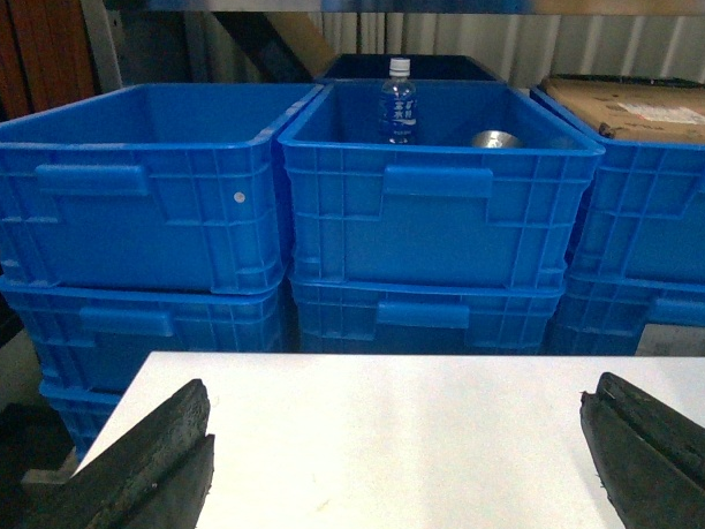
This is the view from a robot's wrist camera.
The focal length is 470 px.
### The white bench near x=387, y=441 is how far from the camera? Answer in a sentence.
The camera is 39.4 cm from the white bench near x=387, y=441.

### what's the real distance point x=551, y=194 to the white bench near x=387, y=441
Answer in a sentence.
They're about 28.3 cm apart.

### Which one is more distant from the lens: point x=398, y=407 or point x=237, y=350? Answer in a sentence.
Point x=237, y=350 is further.

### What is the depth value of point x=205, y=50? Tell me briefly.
About 106.6 cm.

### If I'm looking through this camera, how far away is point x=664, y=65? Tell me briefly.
Roughly 179.2 cm from the viewpoint.

